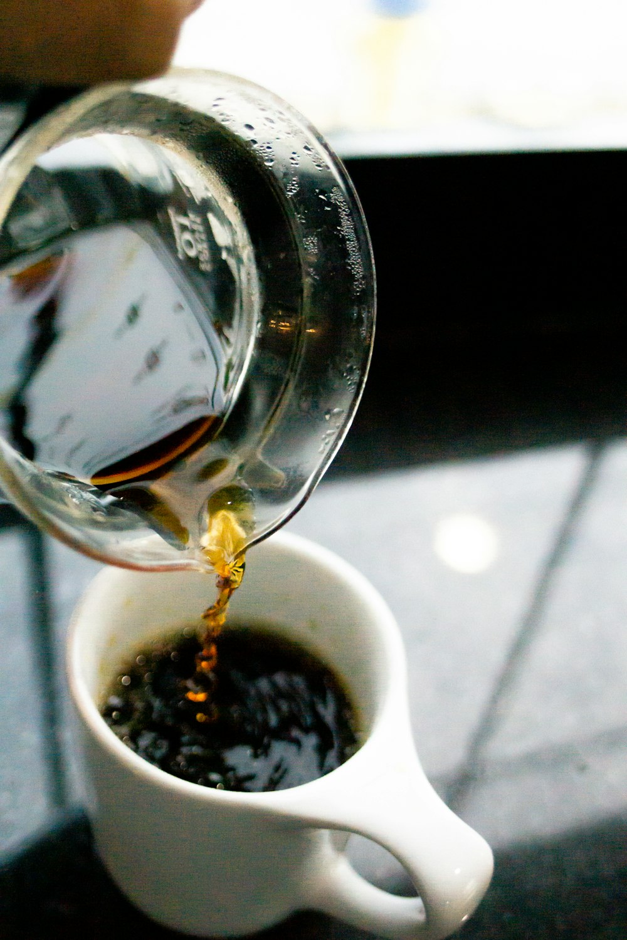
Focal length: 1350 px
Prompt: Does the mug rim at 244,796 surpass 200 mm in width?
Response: no

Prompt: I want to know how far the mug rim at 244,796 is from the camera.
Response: 312 mm

